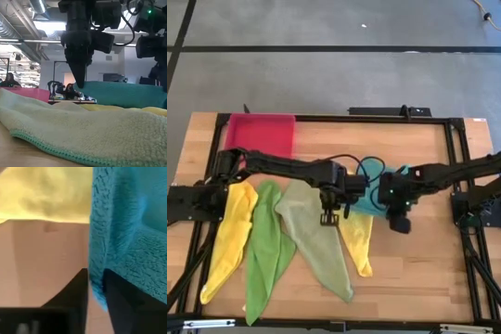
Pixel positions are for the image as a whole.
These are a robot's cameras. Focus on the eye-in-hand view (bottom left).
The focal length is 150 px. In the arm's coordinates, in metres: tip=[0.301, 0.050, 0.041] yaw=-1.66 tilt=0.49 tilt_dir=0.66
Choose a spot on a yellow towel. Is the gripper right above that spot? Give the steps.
Yellow towel: at (33, 195)
Where the gripper would land: (98, 276)
Offset right in the image ≈ -0.081 m
Offset up in the image ≈ 0.078 m
Image right, in the arm's axes = (cos(yaw), sin(yaw)) = (cos(-1.66), sin(-1.66)) = (-0.089, -0.996)
Image up, in the arm's axes = (-sin(yaw), cos(yaw)) = (0.996, -0.089)
Move = offset right × image right + offset up × image up = -0.081 × (-0.089, -0.996) + 0.078 × (0.996, -0.089) = (0.085, 0.074) m
New position = tip + move = (0.301, 0.050) + (0.085, 0.074) = (0.386, 0.124) m
Distance to move = √(0.085² + 0.074²) = 0.113 m
Lined up (within 0.02 m)? 0.113 ≥ 0.02, so no
